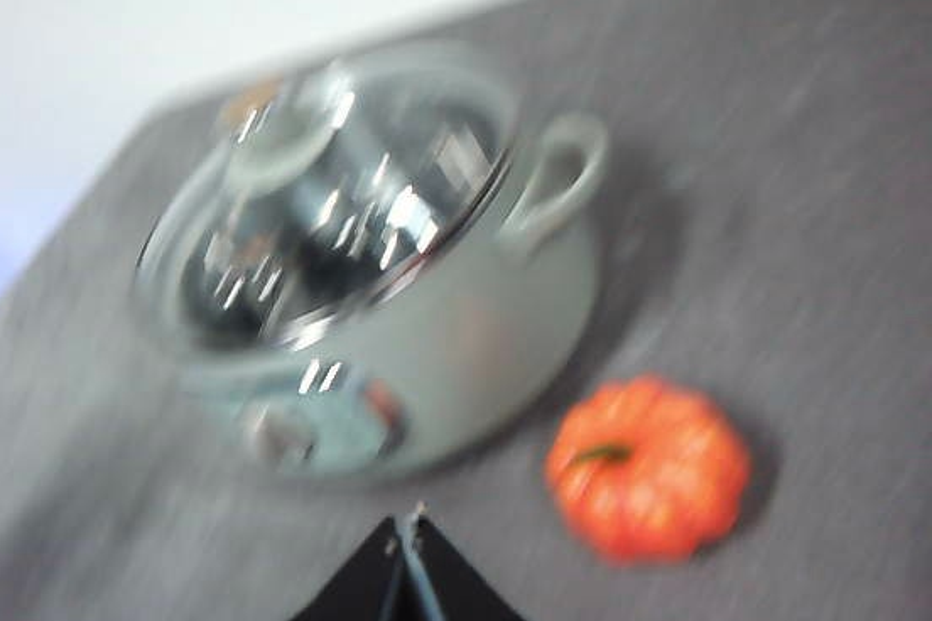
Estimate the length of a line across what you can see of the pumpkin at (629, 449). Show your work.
Physical size: about 8.0 cm
Endpoints: (590, 396), (702, 546)
Size in pixels = sqrt((702 - 590)^2 + (546 - 396)^2) = 187 px
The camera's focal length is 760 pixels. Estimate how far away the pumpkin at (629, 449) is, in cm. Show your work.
Depth = focal length * physical size / size in pixels = 760 * 8.0 / 187 = 32.5 cm
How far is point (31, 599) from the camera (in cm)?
53.2
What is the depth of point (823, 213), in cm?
41.7
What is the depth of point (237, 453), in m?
0.527
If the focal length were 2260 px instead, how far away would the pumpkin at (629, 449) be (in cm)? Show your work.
Depth = focal length * physical size / size in pixels = 2260 * 8.0 / 187 = 96.7 cm
